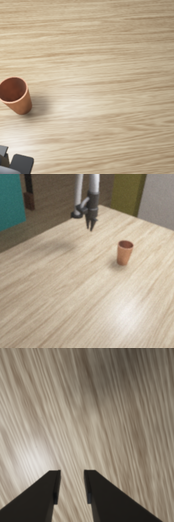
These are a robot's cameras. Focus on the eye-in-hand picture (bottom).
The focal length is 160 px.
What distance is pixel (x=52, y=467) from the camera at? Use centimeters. About 23.4 cm.
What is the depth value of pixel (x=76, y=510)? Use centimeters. It's roughly 25.3 cm from the lens.
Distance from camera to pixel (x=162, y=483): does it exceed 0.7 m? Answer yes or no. No.
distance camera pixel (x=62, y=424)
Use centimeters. Estimated at 22.3 cm.
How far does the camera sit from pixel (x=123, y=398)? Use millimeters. Approximately 228 mm.
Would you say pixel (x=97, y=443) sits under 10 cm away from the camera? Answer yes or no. No.
